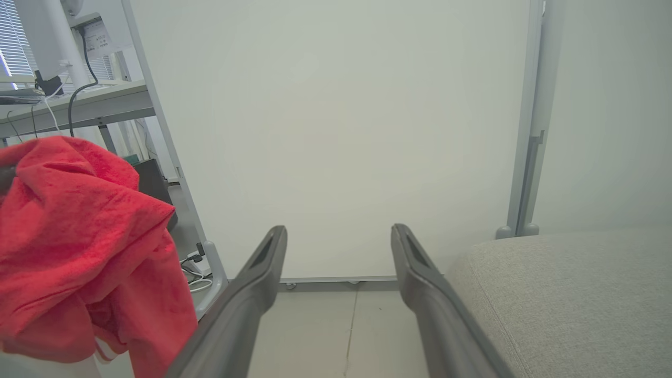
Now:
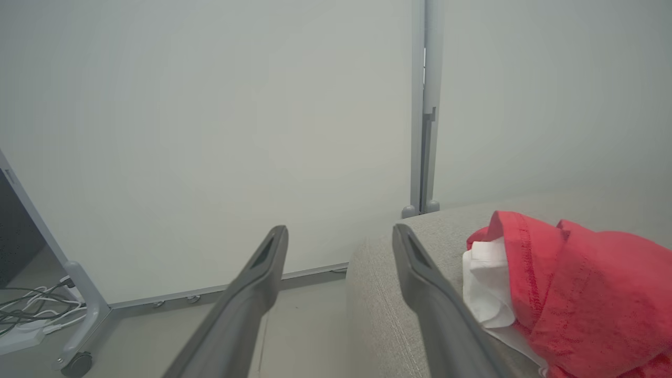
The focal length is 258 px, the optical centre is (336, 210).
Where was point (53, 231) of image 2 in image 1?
[201, 216]
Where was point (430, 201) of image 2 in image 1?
[529, 224]
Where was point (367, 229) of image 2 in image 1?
[457, 245]
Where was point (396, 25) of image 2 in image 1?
[509, 54]
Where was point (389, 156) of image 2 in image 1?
[489, 176]
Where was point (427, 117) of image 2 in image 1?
[534, 139]
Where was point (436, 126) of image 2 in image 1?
[542, 149]
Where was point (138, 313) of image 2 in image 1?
hidden
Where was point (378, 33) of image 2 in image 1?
[490, 61]
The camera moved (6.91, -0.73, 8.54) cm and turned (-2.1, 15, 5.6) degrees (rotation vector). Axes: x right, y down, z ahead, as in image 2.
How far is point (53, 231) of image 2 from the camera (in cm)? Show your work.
In image 1: (201, 216)
Lens distortion: too large to triangulate
Depth by eye ≈ 63.0 cm
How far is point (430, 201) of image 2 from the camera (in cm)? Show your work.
In image 1: (529, 224)
Lens distortion: small
Without the rotation = (529, 224) rotated by (2.1, -15, -5.6) degrees = (439, 200)
Parallax in x = 439 − 430 = 9 px, too small to triangulate
Depth by eye ≈ 77.2 cm
